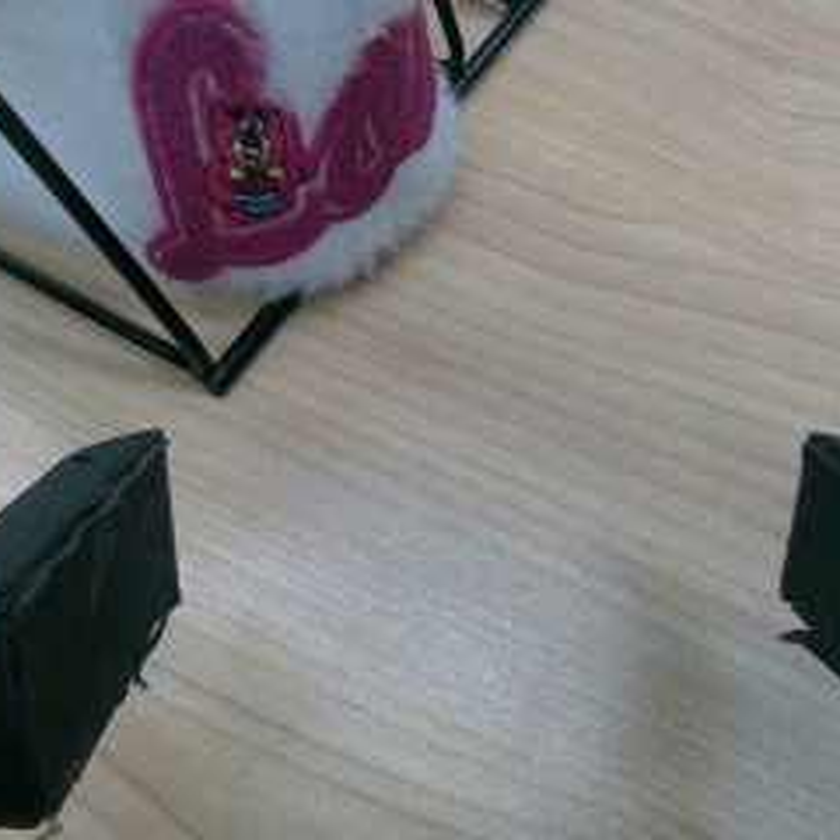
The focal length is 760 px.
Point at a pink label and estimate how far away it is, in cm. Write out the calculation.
Position in the image: (257, 190)
Edge pixels: (145, 141), (425, 141)
Apparent size = 425 − 145 = 280 px
Real size ≈ 4.8 cm
Depth = focal length × real size / apparent size = 760 × 4.8 / 280 = 13.0 cm
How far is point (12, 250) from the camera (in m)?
0.154
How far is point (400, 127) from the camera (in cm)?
13.0
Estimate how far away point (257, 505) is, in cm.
12.9
